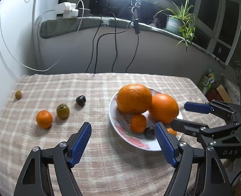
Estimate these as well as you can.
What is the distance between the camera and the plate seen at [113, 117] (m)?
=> Approximately 0.199 m.
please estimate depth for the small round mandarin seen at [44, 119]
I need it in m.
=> Approximately 0.166 m.
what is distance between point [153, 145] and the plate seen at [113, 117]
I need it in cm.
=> Approximately 9.4 cm.
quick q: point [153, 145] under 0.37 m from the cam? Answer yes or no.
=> Yes.
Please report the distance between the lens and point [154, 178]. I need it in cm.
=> Approximately 14.0 cm.
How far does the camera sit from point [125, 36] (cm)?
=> Approximately 40.8 cm.
